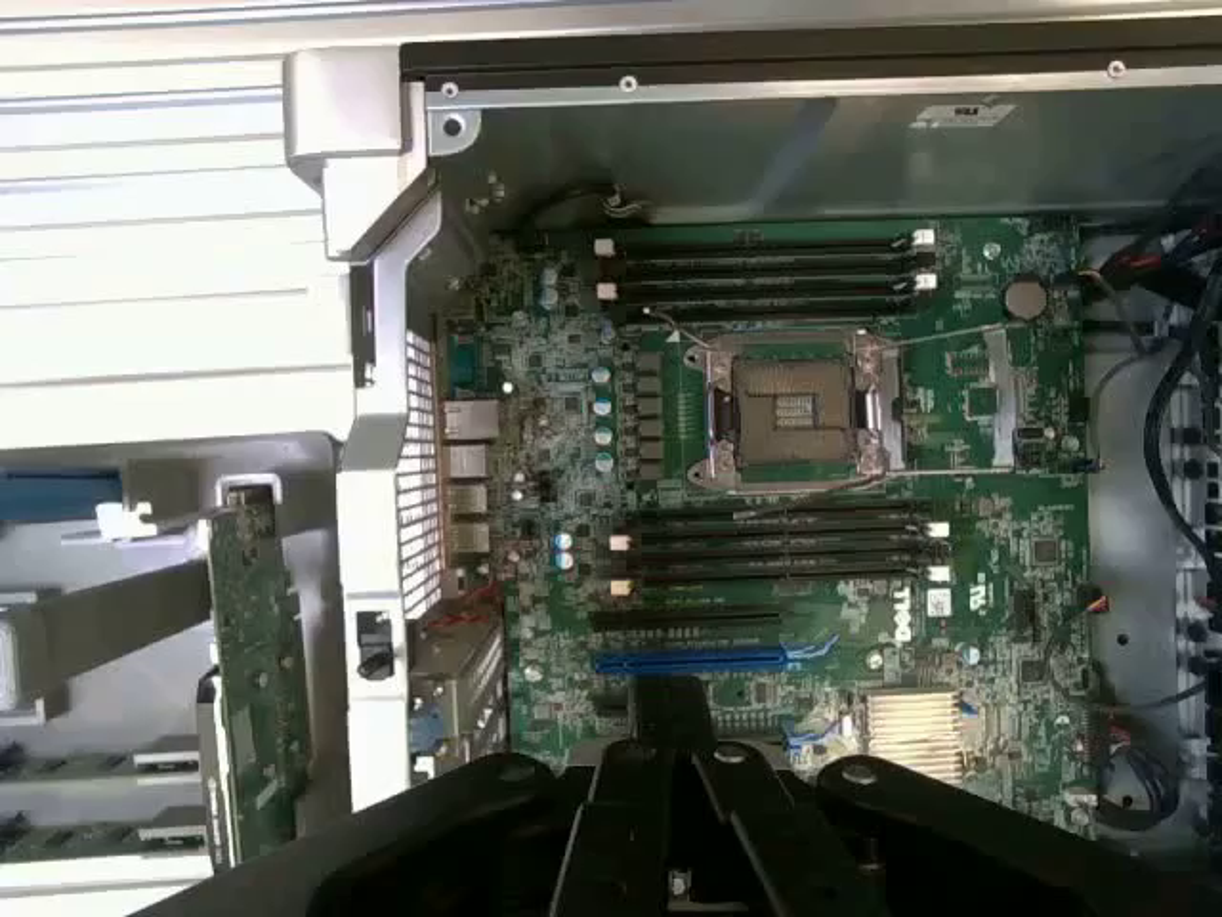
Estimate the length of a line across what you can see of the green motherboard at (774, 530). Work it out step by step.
Physical size ≈ 28.9 cm
Edge pixels: (488, 538), (1088, 523)
Size in pixels = √((1088 - 488)² + (538 - 523)²) = 600 px
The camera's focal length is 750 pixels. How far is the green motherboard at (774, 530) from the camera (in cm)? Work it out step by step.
Depth = focal length · physical size / size in pixels = 750 · 28.9 / 600 = 36.1 cm
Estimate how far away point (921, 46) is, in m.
0.211
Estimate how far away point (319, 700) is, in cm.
37.6
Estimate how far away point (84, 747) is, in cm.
37.5
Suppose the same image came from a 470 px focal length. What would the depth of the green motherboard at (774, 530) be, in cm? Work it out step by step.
Depth = focal length · physical size / size in pixels = 470 · 28.9 / 600 = 22.6 cm
